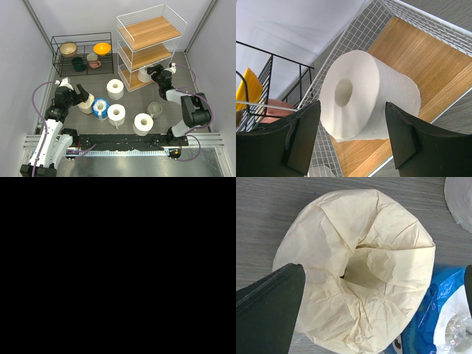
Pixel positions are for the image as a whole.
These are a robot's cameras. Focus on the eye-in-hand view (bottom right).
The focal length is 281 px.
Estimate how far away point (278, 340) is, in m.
0.109
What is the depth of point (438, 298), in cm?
21.2
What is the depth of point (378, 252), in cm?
19.2
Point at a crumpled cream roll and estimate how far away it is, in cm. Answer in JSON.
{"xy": [340, 222], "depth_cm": 17.7}
